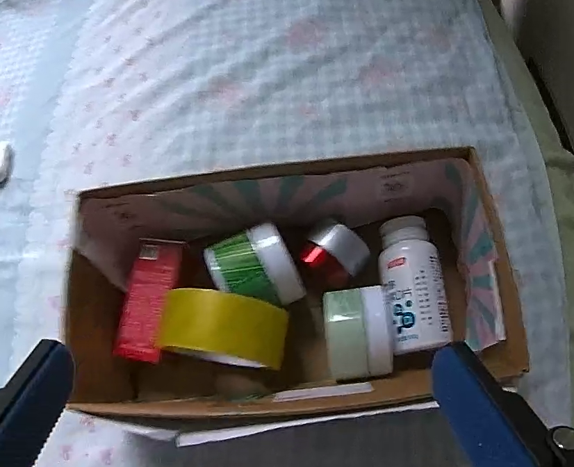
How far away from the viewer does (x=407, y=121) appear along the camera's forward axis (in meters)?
0.411

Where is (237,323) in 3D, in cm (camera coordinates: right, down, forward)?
(-3.3, 6.1, 28.5)

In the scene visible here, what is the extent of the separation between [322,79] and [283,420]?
342mm

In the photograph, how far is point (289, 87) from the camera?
0.434 meters

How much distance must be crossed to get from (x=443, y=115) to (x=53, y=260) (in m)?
0.425

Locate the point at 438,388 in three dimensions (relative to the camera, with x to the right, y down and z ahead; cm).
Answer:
(4.2, 4.2, 10.7)

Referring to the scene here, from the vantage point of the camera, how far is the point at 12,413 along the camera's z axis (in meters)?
0.069

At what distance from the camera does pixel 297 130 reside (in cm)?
41.5

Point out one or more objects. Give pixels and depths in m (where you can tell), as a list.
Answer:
- bed (249,42): 0.462 m
- pale green jar (354,331): 0.291 m
- white lid (279,262): 0.307 m
- white pill bottle (413,292): 0.300 m
- open cardboard box (493,195)
- silver lid (338,249): 0.320 m

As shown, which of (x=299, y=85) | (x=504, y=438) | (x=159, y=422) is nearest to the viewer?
(x=504, y=438)

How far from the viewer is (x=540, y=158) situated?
0.377 meters

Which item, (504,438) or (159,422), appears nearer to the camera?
(504,438)

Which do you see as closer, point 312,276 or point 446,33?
point 312,276

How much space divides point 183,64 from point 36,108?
0.203 meters

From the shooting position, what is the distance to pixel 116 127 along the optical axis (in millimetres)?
434

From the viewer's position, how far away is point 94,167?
419 millimetres

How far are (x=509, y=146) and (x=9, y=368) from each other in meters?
0.546

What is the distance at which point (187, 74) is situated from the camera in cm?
45.0
